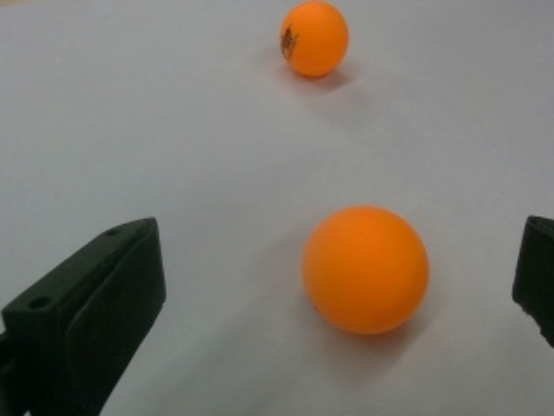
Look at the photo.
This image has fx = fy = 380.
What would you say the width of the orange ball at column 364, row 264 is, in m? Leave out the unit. 0.037
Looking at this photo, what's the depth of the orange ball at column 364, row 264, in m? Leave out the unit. 0.105
